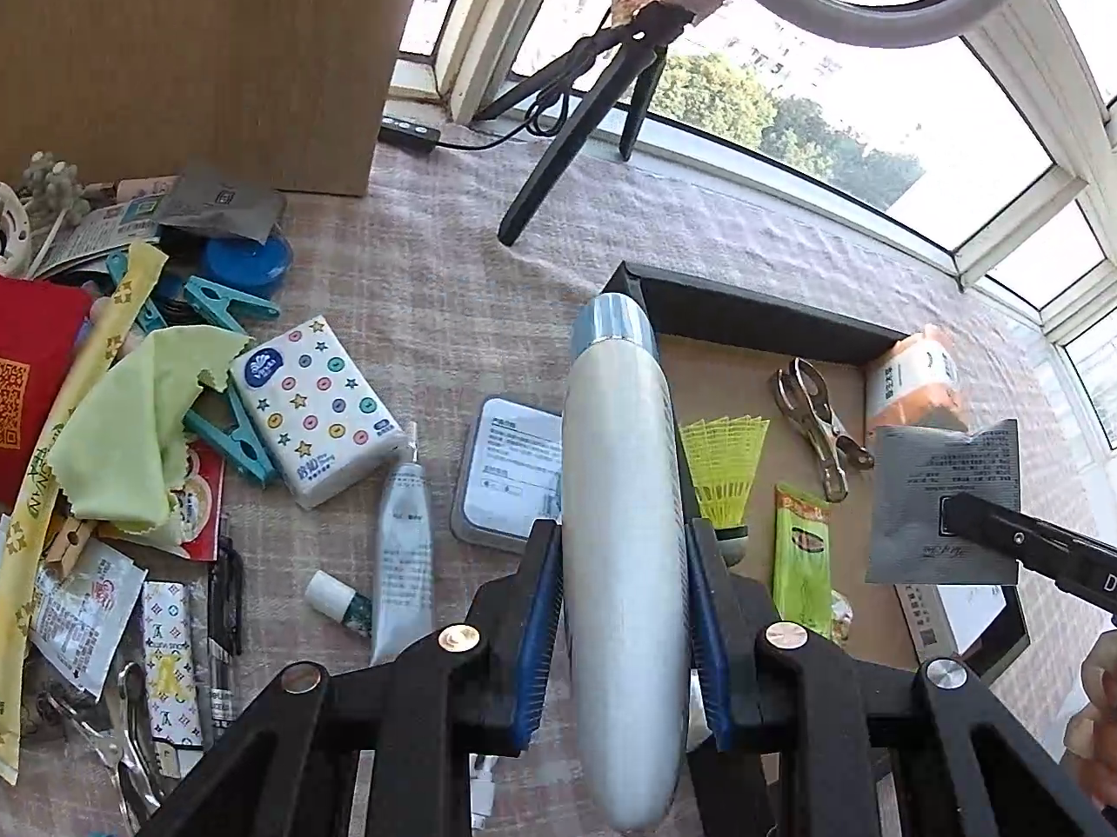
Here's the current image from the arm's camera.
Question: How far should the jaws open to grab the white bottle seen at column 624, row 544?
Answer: I'd estimate 2.5 centimetres.

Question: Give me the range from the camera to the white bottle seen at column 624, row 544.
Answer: I'd estimate 10.3 centimetres.

